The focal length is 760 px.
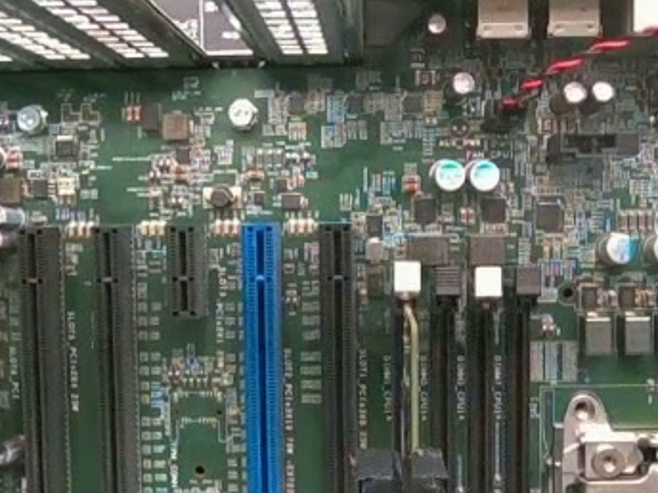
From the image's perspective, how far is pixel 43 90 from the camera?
21.2 cm

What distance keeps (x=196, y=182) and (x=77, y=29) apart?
57 millimetres

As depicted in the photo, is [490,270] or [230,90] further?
[230,90]

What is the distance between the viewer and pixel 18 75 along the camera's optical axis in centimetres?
21.2

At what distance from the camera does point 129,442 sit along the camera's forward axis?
0.212m

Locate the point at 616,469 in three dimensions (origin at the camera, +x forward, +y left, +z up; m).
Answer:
(0.201, -0.078, -0.060)

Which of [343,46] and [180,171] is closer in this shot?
[343,46]

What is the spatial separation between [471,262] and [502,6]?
6.6cm

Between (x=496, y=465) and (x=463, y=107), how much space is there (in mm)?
99

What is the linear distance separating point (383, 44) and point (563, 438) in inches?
4.54

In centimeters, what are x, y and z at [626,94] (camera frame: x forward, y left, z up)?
(20.2, -8.1, 4.2)

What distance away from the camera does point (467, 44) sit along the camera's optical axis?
0.662ft

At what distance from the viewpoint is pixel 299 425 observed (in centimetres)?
21.2

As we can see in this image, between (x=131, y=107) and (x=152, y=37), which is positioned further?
(x=131, y=107)

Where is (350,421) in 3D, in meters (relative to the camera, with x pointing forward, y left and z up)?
(0.208, -0.006, -0.048)

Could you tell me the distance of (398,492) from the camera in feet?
0.451

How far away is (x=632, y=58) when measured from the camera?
0.201 m

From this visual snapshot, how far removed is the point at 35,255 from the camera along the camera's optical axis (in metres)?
0.206

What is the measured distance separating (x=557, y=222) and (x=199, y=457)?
120mm

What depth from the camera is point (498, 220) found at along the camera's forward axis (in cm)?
20.4

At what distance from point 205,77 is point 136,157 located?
29 mm
